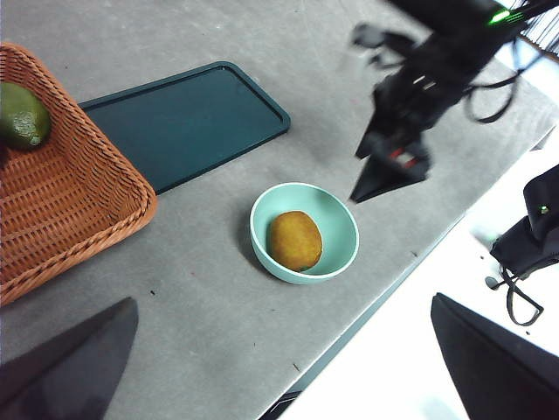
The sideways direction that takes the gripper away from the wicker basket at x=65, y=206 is right.
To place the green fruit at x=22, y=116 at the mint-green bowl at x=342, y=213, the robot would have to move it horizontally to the right in the image.
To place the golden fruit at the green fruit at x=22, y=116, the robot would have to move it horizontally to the left in the image.
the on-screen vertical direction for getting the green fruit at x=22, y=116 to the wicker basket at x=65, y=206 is down
